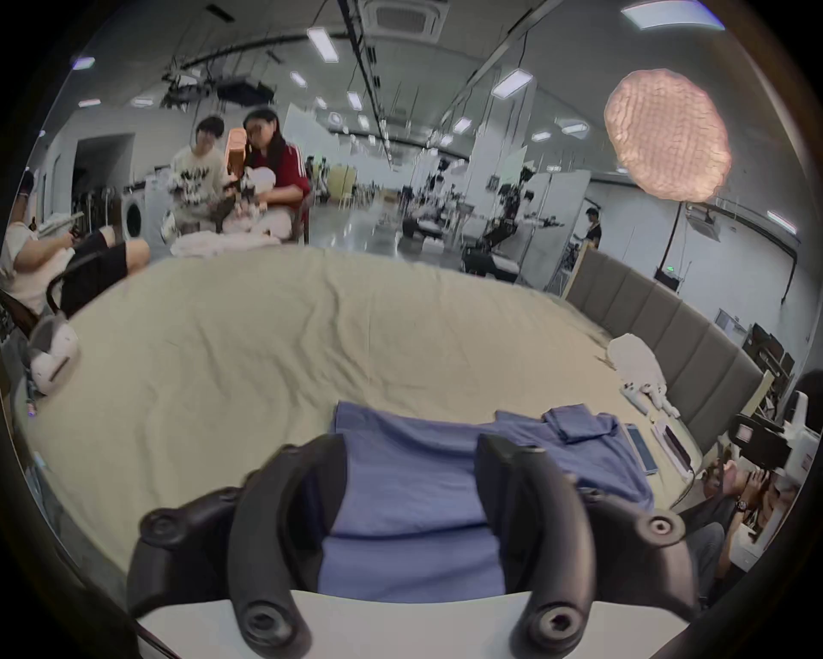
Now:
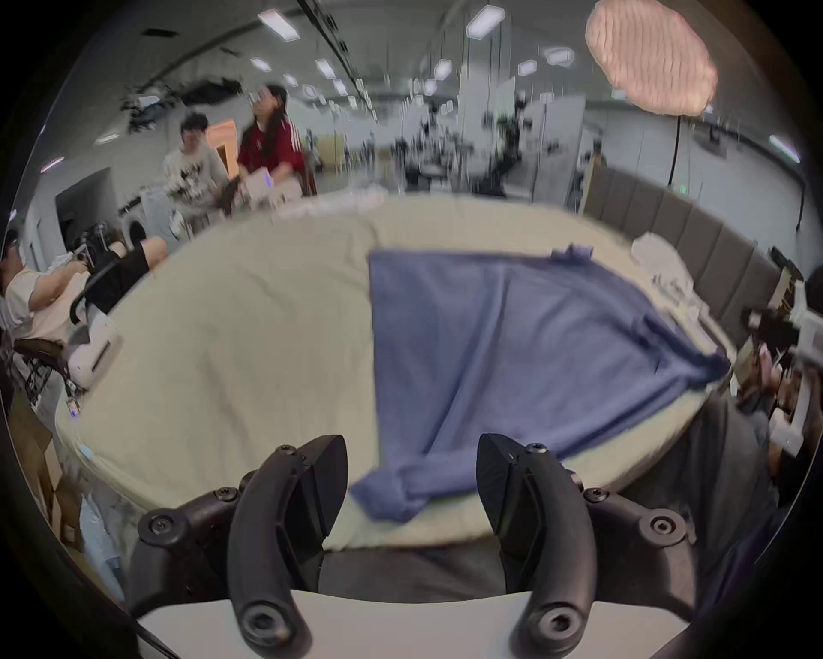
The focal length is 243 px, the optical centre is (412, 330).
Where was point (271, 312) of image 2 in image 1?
[211, 389]
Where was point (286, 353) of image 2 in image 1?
[214, 444]
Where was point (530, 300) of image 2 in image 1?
[475, 423]
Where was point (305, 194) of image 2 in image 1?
[292, 232]
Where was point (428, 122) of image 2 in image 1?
[436, 177]
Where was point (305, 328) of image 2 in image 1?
[236, 421]
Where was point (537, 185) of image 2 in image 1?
[527, 257]
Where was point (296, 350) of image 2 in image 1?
[223, 445]
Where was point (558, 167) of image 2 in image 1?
[551, 241]
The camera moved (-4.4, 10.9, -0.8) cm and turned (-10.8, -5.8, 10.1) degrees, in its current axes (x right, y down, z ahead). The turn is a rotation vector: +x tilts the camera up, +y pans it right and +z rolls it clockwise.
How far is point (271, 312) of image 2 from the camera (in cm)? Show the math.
Match in image 1: (211, 389)
Lens distortion: too large to triangulate
Depth ≈ 32.9 cm
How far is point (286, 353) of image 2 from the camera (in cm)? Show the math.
Match in image 1: (214, 444)
Lens distortion: too large to triangulate
Depth ≈ 27.2 cm
